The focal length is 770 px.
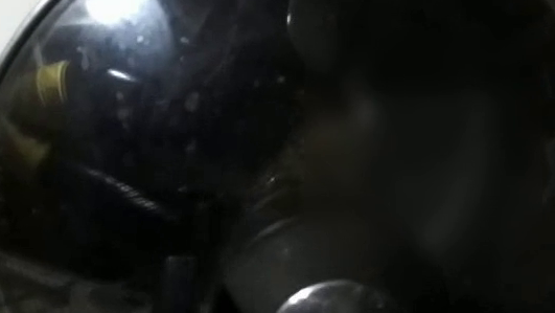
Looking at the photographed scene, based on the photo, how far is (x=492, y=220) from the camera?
205 mm

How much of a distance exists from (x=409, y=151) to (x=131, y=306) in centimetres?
8.2

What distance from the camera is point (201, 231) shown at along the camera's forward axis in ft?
0.630

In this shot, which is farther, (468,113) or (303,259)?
(468,113)

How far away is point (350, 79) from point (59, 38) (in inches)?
2.81

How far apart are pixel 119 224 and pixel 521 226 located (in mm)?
106

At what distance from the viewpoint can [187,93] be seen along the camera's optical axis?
18.7cm

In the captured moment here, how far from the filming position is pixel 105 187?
19.1 cm

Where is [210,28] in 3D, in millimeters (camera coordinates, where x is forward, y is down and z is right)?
(185, -30, -16)

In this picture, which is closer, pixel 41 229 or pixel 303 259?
pixel 303 259

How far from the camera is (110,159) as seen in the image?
0.190m

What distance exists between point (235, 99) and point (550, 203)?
0.291ft

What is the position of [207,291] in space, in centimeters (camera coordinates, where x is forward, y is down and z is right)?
(16.3, 2.9, -1.5)

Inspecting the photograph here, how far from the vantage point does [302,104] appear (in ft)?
0.622

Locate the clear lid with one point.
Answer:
(291, 129)

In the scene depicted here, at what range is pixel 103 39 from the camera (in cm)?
18.4

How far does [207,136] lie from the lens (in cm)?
18.9
